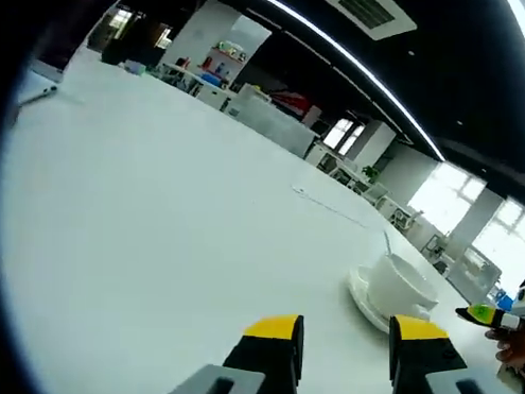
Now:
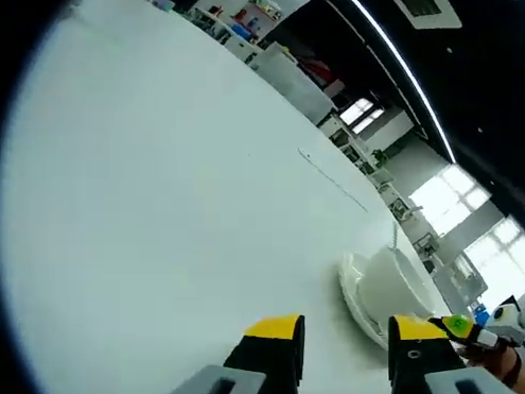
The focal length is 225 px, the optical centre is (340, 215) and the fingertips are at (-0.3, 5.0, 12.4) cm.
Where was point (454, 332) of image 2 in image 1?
[479, 319]
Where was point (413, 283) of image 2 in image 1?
[414, 281]
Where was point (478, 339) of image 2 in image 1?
[502, 323]
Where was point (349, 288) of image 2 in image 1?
[360, 298]
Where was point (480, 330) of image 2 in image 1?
[503, 315]
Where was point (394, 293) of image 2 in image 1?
[399, 291]
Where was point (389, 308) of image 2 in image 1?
[398, 305]
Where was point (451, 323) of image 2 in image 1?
[475, 311]
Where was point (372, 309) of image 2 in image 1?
[385, 311]
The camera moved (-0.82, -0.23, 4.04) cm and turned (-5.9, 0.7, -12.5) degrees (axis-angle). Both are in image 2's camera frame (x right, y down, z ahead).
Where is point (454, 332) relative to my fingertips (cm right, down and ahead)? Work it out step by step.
Match in image 1: (479, 319)
Lens distortion: too large to triangulate
Depth ~ 25.3 cm
Right of the camera ~ 15.9 cm
Down from the camera ~ 16.4 cm
From the fingertips = (right, down, depth) - fingertips = (15.9, 16.4, 25.3) - (-0.3, 5.0, 12.4) = (16.2, 11.4, 12.9) cm
Between the fingers? no
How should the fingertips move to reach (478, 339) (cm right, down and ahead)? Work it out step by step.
Match in image 1: (502, 323)
Lens distortion: too large to triangulate
Depth ~ 23.7 cm
Right of the camera ~ 19.6 cm
Down from the camera ~ 17.5 cm
From the fingertips = (right, down, depth) - fingertips = (19.6, 17.5, 23.7) - (-0.3, 5.0, 12.4) = (19.9, 12.5, 11.3) cm
Between the fingers? no
